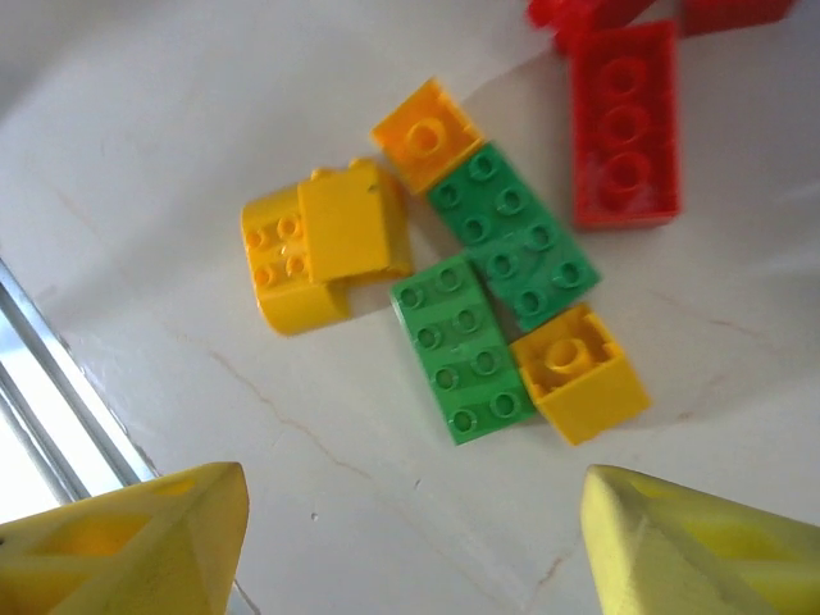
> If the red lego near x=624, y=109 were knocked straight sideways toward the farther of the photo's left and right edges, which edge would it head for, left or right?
left
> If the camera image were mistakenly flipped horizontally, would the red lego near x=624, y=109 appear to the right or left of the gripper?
left
